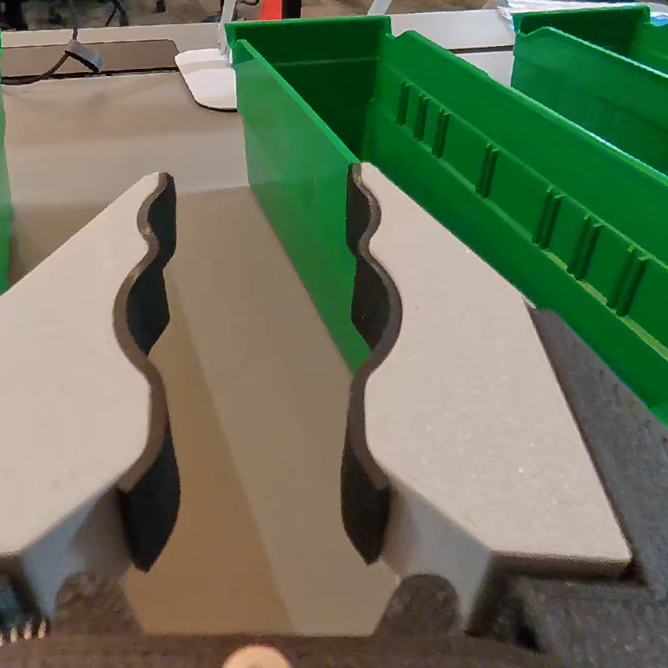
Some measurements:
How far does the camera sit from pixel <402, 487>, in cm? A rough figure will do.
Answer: It's about 7 cm away.
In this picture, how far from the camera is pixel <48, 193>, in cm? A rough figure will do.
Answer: Estimated at 39 cm.
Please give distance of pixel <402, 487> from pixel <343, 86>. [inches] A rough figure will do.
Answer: It comes to 14 in.
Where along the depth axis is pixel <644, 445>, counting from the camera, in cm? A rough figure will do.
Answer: 8 cm or so.
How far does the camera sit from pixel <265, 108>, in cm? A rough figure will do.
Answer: It's 32 cm away.
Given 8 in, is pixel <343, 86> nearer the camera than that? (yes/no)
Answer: No.
